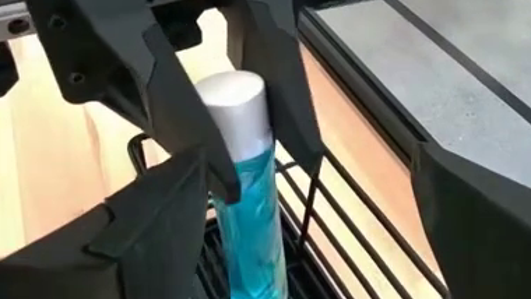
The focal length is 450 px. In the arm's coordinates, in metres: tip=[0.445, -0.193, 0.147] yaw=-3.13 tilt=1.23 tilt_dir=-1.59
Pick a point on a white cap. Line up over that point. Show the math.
White cap: pixel (236, 112)
Where the gripper would land: below the image
Error right in the image ≈ -0.020 m
Error up in the image ≈ 0.020 m
Image right, in the arm's axes = (cos(yaw), sin(yaw)) = (cos(-3.13), sin(-3.13)) = (-1.000, -0.012)
Image up, in the arm's axes = (-sin(yaw), cos(yaw)) = (0.012, -1.000)
Move = error right * image right + error up * image up = -0.020 * (-1.000, -0.012) + 0.020 * (0.012, -1.000) = (0.020, -0.020) m
Goal = tip + move = (0.445, -0.193) + (0.020, -0.020) = (0.465, -0.213) m
Distance to move = sqrt(0.020^2 + (-0.020)^2) = 0.028 m
Lined up to begin with (within 0.02 m)? 0.028 >= 0.02, so no
